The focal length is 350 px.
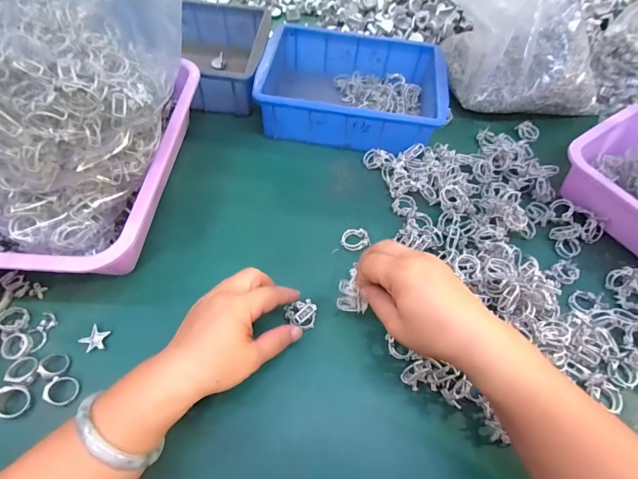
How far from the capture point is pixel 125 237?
0.301 meters

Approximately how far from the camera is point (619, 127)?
1.440 ft

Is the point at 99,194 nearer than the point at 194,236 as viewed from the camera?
Yes

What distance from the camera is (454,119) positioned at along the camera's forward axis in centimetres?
52.5

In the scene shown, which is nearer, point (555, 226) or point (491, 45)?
point (555, 226)

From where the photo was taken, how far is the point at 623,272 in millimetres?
378

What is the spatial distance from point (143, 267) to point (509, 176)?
455mm

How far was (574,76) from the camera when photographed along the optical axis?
0.479 metres

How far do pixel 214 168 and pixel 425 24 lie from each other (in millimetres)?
430

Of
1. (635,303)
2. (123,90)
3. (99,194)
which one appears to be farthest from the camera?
(635,303)

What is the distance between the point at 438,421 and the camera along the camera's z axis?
0.313 m

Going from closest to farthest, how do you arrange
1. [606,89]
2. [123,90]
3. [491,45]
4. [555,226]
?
[123,90] → [555,226] → [491,45] → [606,89]

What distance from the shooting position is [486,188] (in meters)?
0.445

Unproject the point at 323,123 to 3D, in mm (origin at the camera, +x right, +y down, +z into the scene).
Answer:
(5, -150, 448)

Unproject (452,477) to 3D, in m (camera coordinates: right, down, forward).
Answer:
(0.112, 0.200, 0.292)

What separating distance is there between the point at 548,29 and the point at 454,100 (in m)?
0.153

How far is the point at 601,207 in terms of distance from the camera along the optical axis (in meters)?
0.406

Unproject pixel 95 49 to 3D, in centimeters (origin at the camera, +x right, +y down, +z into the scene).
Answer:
(-18.7, -15.9, 29.0)

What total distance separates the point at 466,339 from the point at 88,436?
25.9 centimetres

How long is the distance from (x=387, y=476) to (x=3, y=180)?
1.280 feet

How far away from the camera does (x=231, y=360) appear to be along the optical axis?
265mm

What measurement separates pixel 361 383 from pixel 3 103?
34.5 centimetres

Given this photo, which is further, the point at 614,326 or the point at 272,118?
the point at 272,118
